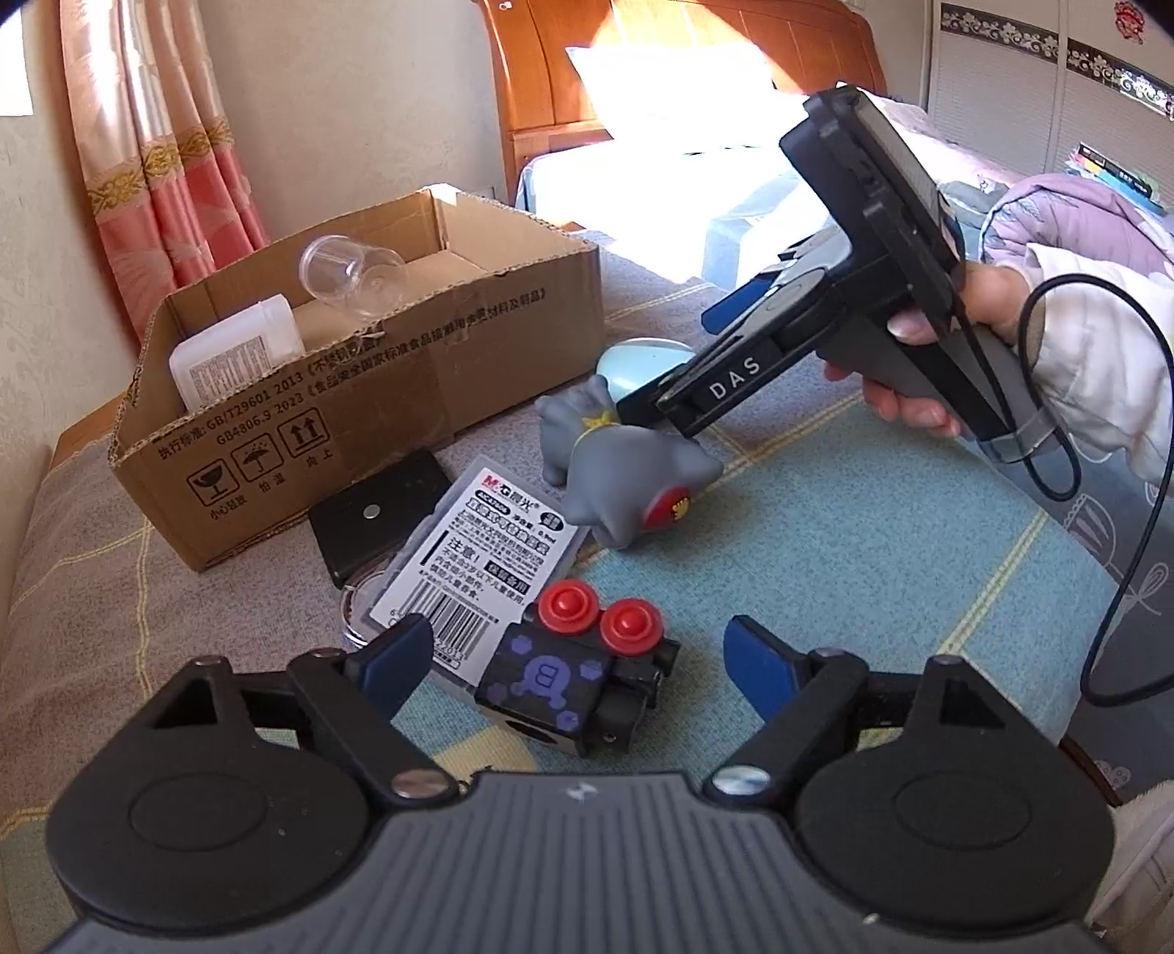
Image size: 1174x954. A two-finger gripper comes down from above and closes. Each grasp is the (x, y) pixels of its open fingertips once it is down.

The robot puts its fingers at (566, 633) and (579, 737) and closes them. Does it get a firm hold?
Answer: No

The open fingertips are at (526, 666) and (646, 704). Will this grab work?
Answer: No

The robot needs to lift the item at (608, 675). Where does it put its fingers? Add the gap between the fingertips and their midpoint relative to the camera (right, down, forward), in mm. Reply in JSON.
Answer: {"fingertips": [[489, 647], [690, 721]], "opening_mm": 73, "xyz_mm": [2, 64, 174]}

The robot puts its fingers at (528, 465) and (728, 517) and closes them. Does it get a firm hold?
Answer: Yes

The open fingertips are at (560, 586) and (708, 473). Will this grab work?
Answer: Yes

